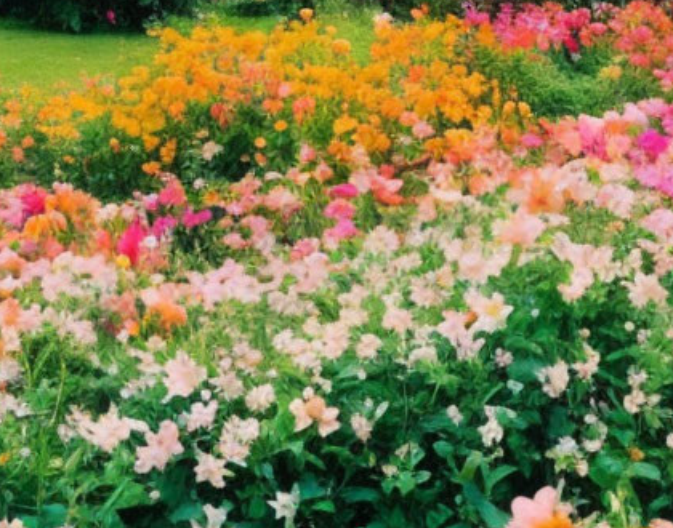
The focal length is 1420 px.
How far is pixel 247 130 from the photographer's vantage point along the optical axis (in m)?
5.97

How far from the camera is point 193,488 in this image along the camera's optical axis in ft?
9.09

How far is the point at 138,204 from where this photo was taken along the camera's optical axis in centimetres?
550

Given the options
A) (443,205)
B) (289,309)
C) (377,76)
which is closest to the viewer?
(289,309)

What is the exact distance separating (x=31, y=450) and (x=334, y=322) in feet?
2.70

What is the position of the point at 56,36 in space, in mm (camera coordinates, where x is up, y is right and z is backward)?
(2066, -2528, -12848)

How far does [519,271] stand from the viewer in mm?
3312

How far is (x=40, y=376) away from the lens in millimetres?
3103

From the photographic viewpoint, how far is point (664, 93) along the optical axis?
7091 mm

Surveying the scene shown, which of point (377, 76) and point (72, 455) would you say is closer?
point (72, 455)

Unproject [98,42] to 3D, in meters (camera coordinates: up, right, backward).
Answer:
(1.92, -2.05, -12.27)

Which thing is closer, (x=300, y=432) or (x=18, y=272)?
(x=300, y=432)

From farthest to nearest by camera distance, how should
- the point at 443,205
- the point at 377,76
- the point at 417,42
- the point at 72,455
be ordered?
1. the point at 417,42
2. the point at 377,76
3. the point at 443,205
4. the point at 72,455

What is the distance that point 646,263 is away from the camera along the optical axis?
355 centimetres

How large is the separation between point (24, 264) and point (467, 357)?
1.24m

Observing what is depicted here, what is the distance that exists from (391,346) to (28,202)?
2.30 meters

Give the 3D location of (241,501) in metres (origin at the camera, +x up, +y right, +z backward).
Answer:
(-0.47, -0.19, -2.85)

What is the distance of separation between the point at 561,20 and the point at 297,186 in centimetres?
370

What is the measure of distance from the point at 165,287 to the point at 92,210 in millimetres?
1376

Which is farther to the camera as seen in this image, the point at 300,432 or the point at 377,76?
the point at 377,76

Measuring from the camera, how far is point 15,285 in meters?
3.23

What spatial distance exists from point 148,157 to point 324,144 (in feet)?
2.51

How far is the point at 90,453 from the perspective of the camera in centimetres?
277
